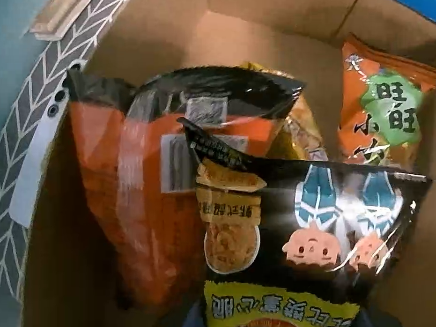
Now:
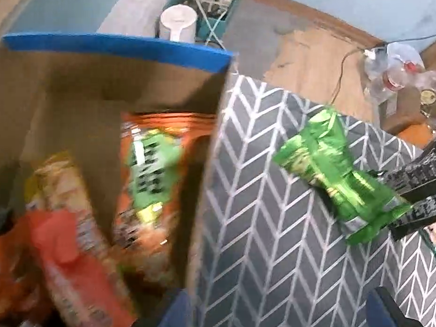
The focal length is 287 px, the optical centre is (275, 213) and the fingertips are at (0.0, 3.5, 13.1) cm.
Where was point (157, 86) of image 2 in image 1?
[384, 26]
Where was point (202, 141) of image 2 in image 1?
[432, 93]
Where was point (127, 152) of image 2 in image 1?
[356, 85]
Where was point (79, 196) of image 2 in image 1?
[308, 119]
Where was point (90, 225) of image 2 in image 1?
[324, 155]
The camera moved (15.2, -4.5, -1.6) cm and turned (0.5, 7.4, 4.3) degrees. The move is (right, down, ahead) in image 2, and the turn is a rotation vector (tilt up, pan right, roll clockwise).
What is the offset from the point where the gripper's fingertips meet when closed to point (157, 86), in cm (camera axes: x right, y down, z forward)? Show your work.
In image 1: (384, 26)
Lens distortion: too large to triangulate
Depth by eye ≈ 21.8 cm
Right of the camera ≈ -10.3 cm
Down from the camera ≈ -11.1 cm
From the fingertips = (right, down, depth) - fingertips = (-10.3, -11.1, 21.8) - (0.0, 3.5, 13.1) = (-10.3, -14.6, 8.7) cm
Would closing now pinch that exact spot? no
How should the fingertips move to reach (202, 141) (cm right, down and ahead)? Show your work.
In image 1: (432, 93)
Lens distortion: too large to triangulate
Depth by eye ≈ 22.6 cm
Right of the camera ≈ -6.0 cm
Down from the camera ≈ -5.9 cm
From the fingertips = (right, down, depth) - fingertips = (-6.0, -5.9, 22.6) - (0.0, 3.5, 13.1) = (-6.0, -9.4, 9.5) cm
Would closing now pinch that exact spot? no
